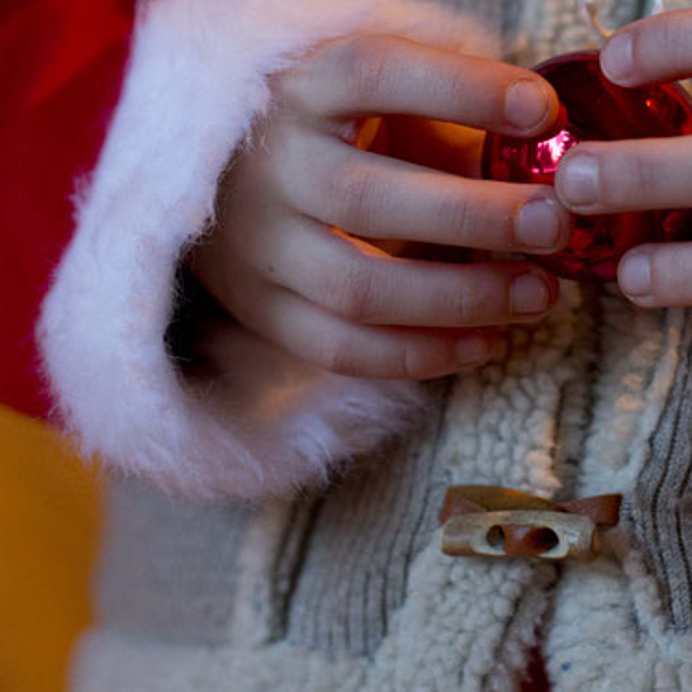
Input: Give the depth of the shiny red bauble at [585, 125] relative to the camera. Give it in millimetres. No need to be exact. Answer in JSON.
Output: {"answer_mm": 427}
